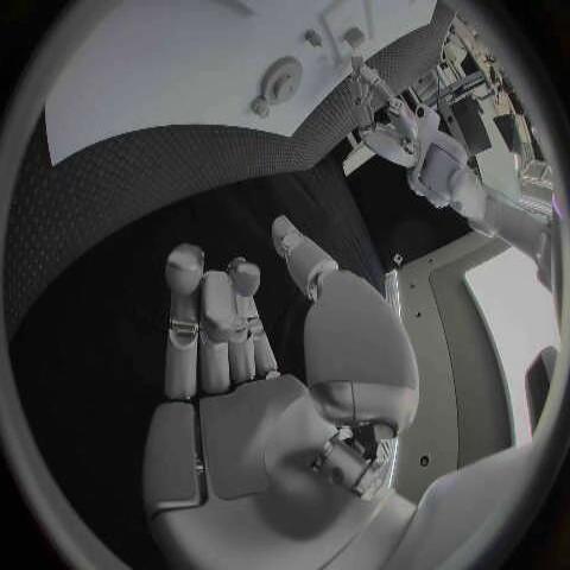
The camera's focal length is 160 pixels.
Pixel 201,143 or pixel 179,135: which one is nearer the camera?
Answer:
pixel 179,135
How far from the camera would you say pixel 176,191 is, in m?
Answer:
around 0.211 m
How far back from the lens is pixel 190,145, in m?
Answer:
around 0.160 m
